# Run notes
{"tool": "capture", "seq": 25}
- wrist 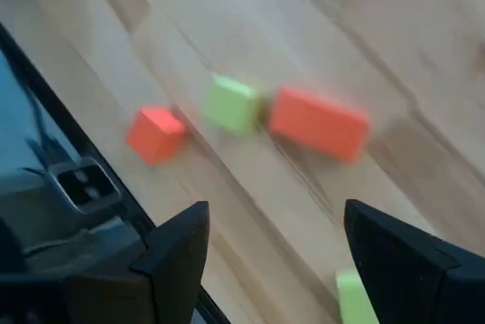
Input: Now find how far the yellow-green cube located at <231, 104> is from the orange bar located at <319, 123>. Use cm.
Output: 5.8
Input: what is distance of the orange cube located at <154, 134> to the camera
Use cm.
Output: 21.7
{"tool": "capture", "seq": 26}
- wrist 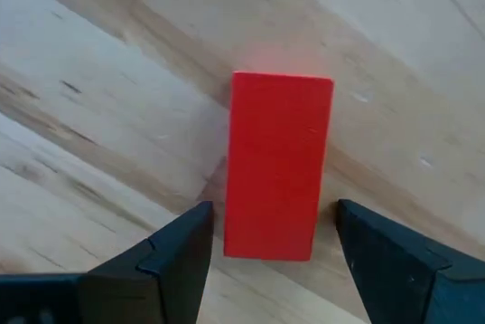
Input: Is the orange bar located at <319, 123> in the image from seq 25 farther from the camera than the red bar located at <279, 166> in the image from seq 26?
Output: Yes
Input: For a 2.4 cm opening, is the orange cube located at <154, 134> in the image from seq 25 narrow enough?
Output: No
